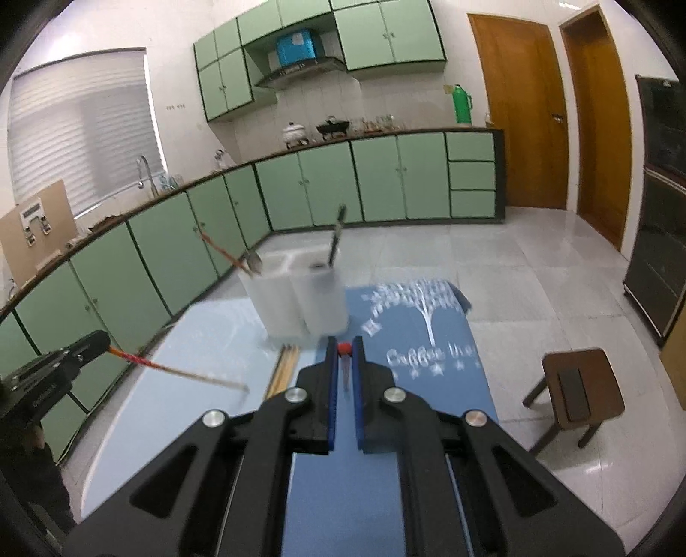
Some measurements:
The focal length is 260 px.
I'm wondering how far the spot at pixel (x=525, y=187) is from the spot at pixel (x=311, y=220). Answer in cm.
217.5 centimetres
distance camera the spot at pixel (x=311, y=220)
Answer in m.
2.373 metres
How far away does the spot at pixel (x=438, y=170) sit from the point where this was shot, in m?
1.799 metres
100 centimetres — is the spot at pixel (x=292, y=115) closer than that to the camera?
no
